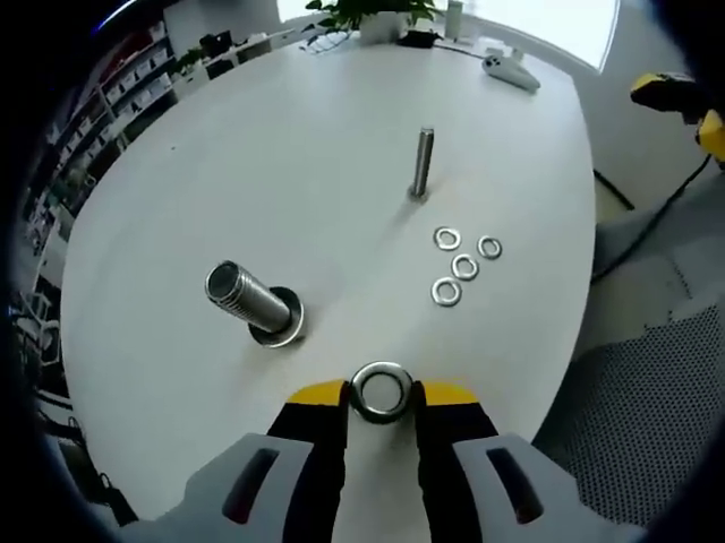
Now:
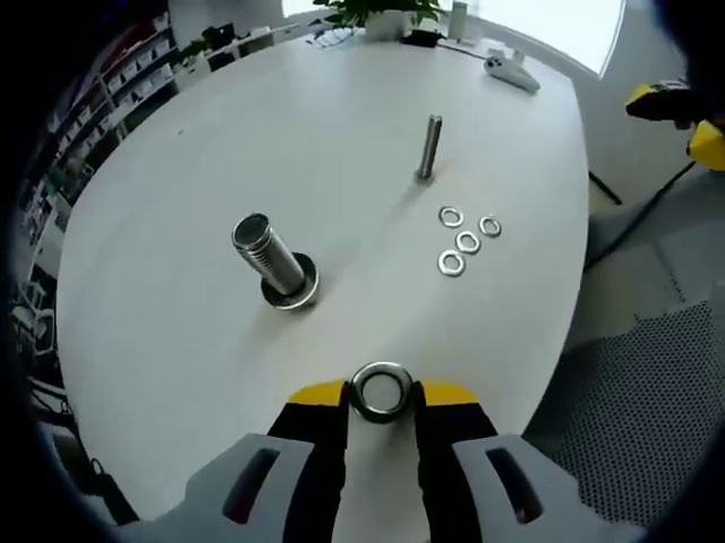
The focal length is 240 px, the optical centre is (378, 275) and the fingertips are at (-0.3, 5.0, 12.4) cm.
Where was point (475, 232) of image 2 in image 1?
[472, 254]
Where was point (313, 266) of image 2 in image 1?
[297, 300]
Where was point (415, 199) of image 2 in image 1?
[408, 218]
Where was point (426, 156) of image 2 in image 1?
[419, 172]
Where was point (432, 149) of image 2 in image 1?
[425, 164]
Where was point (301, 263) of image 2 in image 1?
[285, 298]
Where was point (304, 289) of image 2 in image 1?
[291, 324]
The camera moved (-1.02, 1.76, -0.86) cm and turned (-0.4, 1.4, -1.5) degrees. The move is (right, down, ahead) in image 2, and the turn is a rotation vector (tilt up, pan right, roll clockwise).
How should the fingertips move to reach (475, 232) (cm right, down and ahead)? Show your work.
In image 1: (472, 254)
Lens distortion: too large to triangulate
Estimated depth ≈ 16.6 cm
Right of the camera ≈ 7.2 cm
Down from the camera ≈ -3.2 cm
From the fingertips = (right, down, depth) − fingertips = (7.2, -3.2, 16.6) − (-0.3, 5.0, 12.4) = (7.5, -8.2, 4.2) cm
Would closing now pinch that exact spot? no
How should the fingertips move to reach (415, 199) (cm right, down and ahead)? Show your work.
In image 1: (408, 218)
Lens distortion: too large to triangulate
Estimated depth ≈ 17.7 cm
Right of the camera ≈ 2.8 cm
Down from the camera ≈ -5.9 cm
From the fingertips = (right, down, depth) − fingertips = (2.8, -5.9, 17.7) − (-0.3, 5.0, 12.4) = (3.1, -10.9, 5.3) cm
Would closing now pinch that exact spot? no
